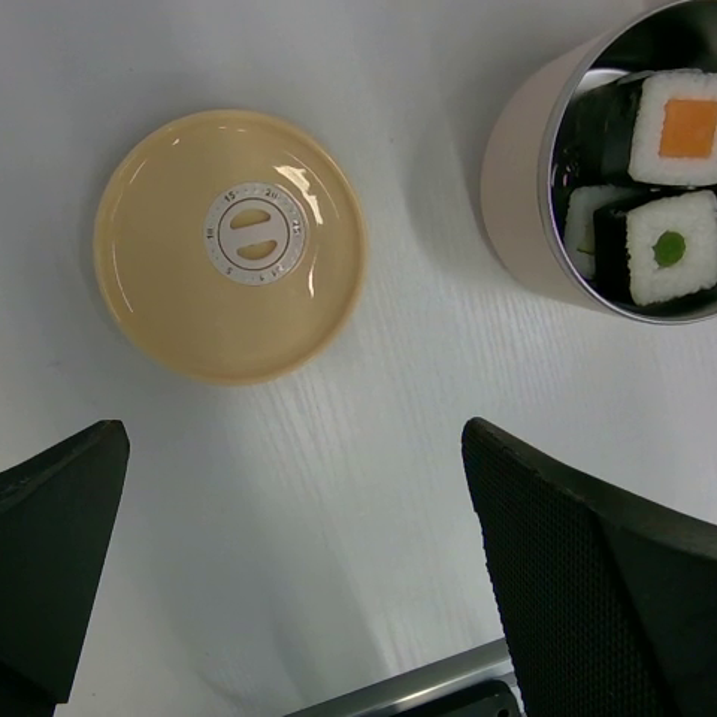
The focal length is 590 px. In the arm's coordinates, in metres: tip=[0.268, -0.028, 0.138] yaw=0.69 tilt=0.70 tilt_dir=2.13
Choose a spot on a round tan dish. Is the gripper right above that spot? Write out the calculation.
Round tan dish: pixel (230, 247)
Spot straight below the gripper: (265, 357)
Gap right in the picture ≈ -0.015 m
Gap up in the picture ≈ 0.048 m
Picture right, in the arm's axes = (cos(yaw), sin(yaw)) = (cos(0.69), sin(0.69)) = (0.771, 0.637)
Picture up, in the arm's axes = (-sin(yaw), cos(yaw)) = (-0.637, 0.771)
Move = gap right × picture right + gap up × picture up = -0.015 × (0.771, 0.637) + 0.048 × (-0.637, 0.771) = (-0.042, 0.027) m
New position = tip + move = (0.268, -0.028) + (-0.042, 0.027) = (0.226, -0.001) m
Distance to move = √((-0.042)² + 0.027²) = 0.050 m
Lined up (within 0.02 m)? 0.050 ≥ 0.02, so no
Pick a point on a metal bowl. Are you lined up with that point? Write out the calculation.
Metal bowl: pixel (517, 179)
Spot straight below the gripper: (265, 357)
Gap right in the picture ≈ 0.098 m
Gap up in the picture ≈ 0.073 m
Picture right, in the arm's axes = (cos(yaw), sin(yaw)) = (cos(0.69), sin(0.69)) = (0.771, 0.637)
Picture up, in the arm's axes = (-sin(yaw), cos(yaw)) = (-0.637, 0.771)
Move = gap right × picture right + gap up × picture up = 0.098 × (0.771, 0.637) + 0.073 × (-0.637, 0.771) = (0.029, 0.119) m
New position = tip + move = (0.268, -0.028) + (0.029, 0.119) = (0.297, 0.091) m
Distance to move = √(0.029² + 0.119²) = 0.122 m
Lined up (within 0.02 m)? 0.122 ≥ 0.02, so no
